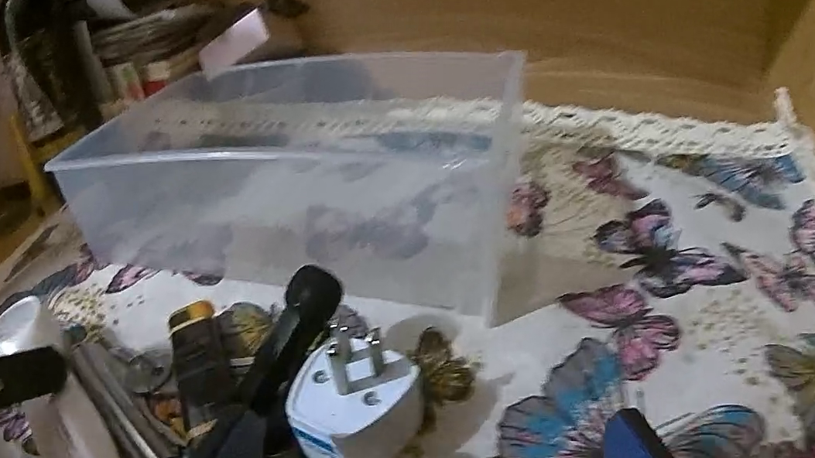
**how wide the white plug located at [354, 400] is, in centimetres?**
4.2 centimetres

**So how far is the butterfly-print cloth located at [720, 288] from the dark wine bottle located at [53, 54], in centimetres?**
50.4 centimetres

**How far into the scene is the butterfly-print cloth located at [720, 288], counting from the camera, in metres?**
0.205 metres

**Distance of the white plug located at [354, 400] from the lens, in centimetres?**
14.2 centimetres

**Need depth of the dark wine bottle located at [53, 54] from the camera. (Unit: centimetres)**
27.0 centimetres

